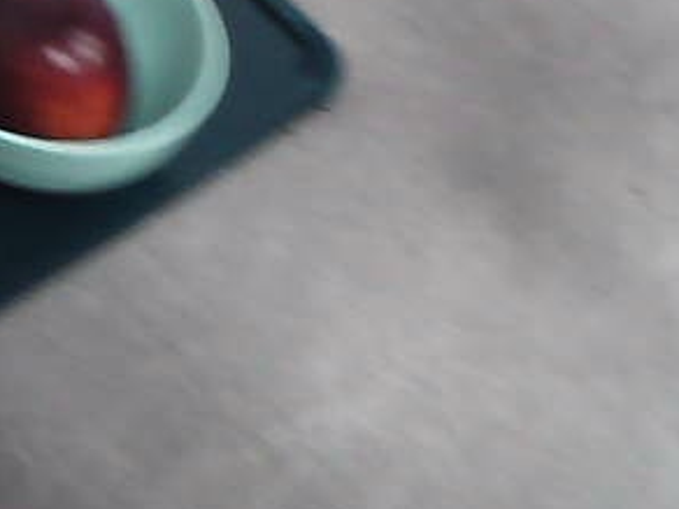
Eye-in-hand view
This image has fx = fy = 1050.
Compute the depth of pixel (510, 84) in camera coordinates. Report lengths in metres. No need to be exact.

The depth is 0.54 m.

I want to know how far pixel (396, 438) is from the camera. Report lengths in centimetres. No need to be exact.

Somewhere near 40 cm.

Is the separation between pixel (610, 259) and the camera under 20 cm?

Nope

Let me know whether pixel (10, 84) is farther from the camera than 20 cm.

Yep

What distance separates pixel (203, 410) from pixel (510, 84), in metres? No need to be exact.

roughly 0.25 m

